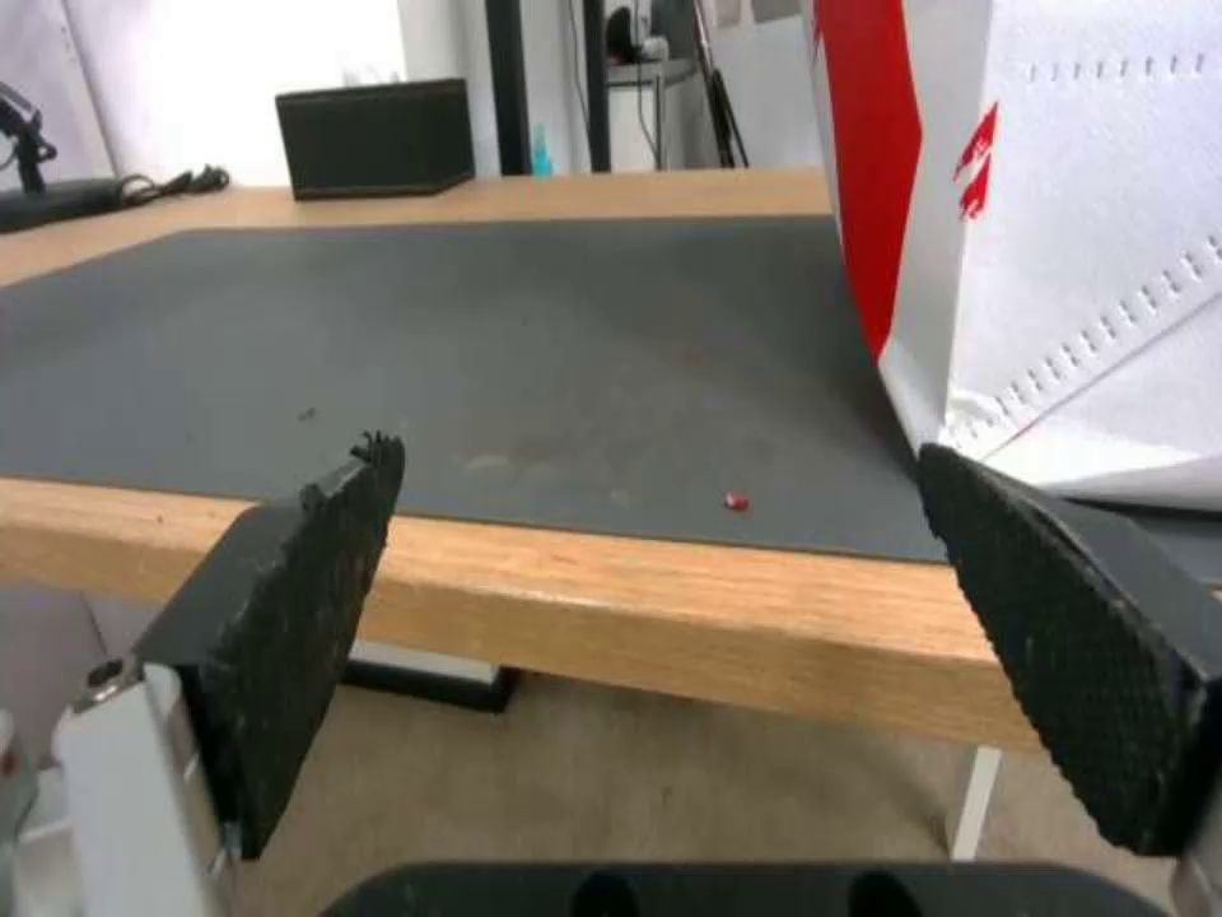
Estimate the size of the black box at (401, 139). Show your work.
True size: about 22.8 cm
Edge pixels: (286, 150), (469, 133)
Size in the image = sqrt((469 - 286)^2 + (150 - 133)^2) = 184 px
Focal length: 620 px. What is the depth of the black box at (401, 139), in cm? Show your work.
Distance from the camera = focal length * true size / size in the image = 620 * 22.8 / 184 = 76.8 cm
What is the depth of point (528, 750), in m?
1.17
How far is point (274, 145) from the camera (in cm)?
92.5
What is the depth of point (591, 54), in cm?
141.2
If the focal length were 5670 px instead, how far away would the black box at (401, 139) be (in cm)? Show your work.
Distance from the camera = focal length * true size / size in the image = 5670 * 22.8 / 184 = 702.6 cm
